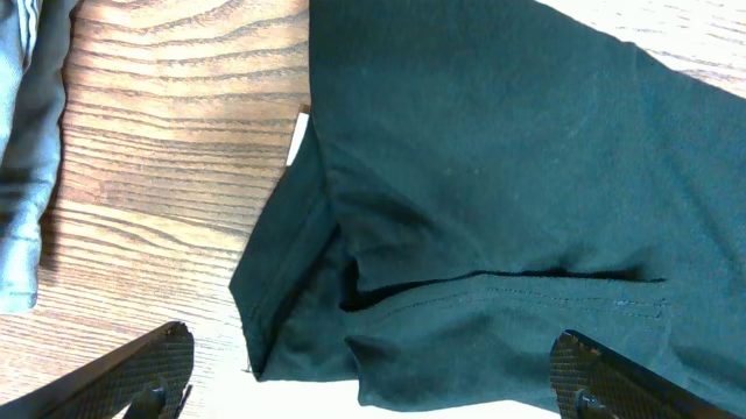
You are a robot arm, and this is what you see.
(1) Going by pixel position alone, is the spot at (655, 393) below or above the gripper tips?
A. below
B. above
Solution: A.
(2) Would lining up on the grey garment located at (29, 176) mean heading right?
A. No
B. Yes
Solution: A.
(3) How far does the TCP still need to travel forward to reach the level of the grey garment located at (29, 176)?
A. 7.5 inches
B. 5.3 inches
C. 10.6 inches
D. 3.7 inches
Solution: D.
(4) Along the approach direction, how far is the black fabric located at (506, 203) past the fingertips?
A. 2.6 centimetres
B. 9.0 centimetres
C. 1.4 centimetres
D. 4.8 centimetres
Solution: B.
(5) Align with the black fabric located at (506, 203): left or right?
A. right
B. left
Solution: A.
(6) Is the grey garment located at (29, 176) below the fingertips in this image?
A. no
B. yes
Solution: A.
